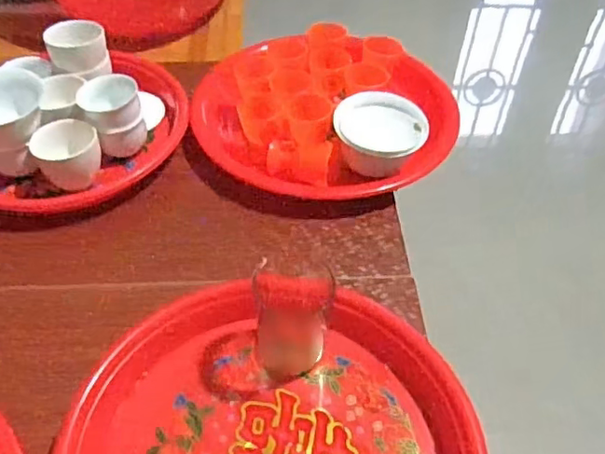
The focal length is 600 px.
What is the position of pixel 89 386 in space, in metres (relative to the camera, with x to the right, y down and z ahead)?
(-0.138, 0.104, 0.382)

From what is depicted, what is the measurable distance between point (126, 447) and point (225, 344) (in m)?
0.10

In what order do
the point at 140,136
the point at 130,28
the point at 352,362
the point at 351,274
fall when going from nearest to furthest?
1. the point at 352,362
2. the point at 351,274
3. the point at 140,136
4. the point at 130,28

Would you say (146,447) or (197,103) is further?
(197,103)

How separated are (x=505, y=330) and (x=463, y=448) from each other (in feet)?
3.42

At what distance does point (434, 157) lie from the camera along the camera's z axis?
55.2 centimetres

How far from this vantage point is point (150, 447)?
383 millimetres

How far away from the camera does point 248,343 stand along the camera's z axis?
1.429 feet

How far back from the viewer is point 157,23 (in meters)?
0.85

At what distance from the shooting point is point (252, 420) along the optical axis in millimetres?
401

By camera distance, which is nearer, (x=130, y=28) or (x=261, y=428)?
(x=261, y=428)

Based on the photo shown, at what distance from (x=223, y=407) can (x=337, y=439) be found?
0.08 m

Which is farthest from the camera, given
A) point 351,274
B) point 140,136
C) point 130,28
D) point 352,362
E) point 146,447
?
point 130,28

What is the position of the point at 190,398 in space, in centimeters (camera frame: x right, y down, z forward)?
(-7.7, 11.8, 40.8)

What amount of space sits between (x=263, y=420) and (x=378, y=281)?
0.495 feet

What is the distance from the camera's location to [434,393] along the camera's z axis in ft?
1.30

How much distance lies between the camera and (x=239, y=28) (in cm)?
84.4

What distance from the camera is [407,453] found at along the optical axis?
0.39 meters

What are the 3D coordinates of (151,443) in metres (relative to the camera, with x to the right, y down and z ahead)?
(-0.099, 0.141, 0.385)

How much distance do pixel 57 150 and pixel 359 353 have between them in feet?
1.03

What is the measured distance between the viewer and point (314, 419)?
1.315 feet

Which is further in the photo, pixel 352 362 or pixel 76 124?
pixel 76 124

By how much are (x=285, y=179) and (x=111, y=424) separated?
25.8cm
